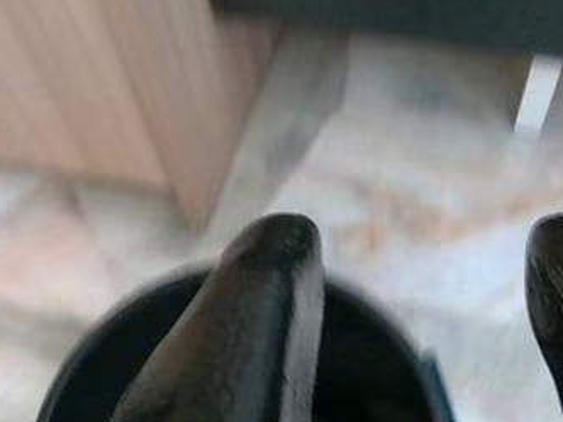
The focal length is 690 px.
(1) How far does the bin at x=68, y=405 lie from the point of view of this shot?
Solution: Approx. 19.2 inches.
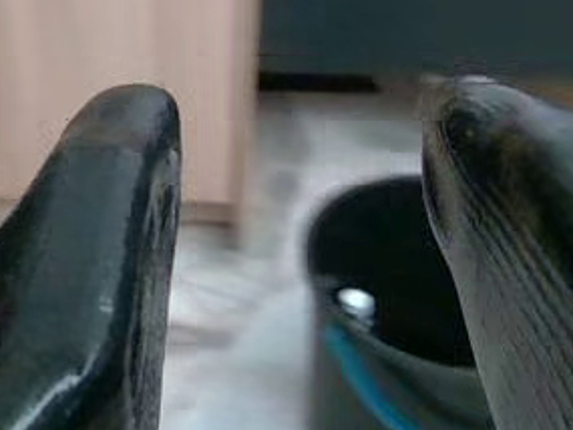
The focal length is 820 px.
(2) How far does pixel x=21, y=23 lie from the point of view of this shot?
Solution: Approx. 37.0 inches.
